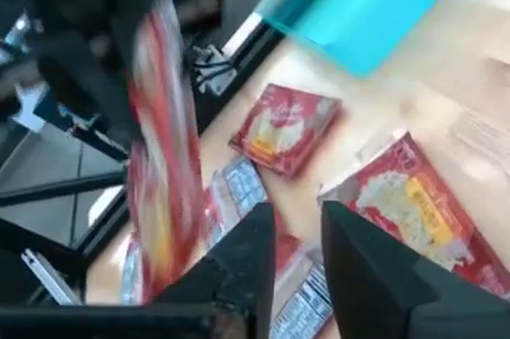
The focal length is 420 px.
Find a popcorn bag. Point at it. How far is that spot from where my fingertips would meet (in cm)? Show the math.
Where the fingertips would meet: at (295, 217), depth ≈ 10.9 cm
Popcorn bag: at (292, 115), depth ≈ 51.1 cm
Forward = object depth − fingertip depth = 51.1 − 10.9 = 40.2 cm
Right of the fingertips ≈ 3.6 cm
Down from the fingertips ≈ -5.5 cm
Distance = √(forward² + right² + down²) = √(40.2² + 3.6² + (-5.5)²) = 40.7 cm
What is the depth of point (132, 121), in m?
0.227
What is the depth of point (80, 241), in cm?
76.9
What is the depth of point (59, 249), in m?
0.714
